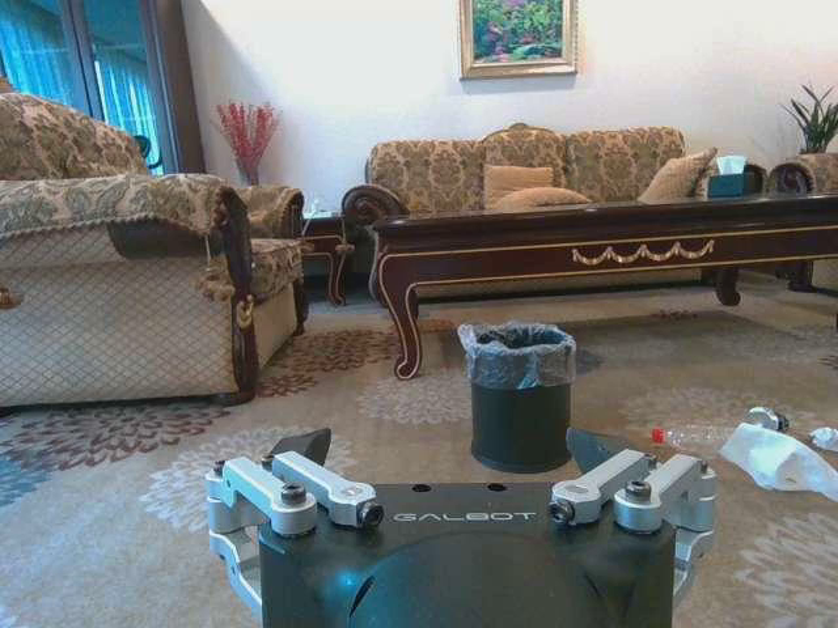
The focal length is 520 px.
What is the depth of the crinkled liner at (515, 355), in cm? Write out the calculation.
True span ≈ 21.9 cm
Edges: (466, 355), (574, 355)
Span in pixels = 574 − 466 = 108 px
Distance = focal length × true span / span in pixels = 520 × 21.9 / 108 = 105.4 cm
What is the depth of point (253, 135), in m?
3.419
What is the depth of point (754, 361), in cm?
163.6
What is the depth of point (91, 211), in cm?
125.0
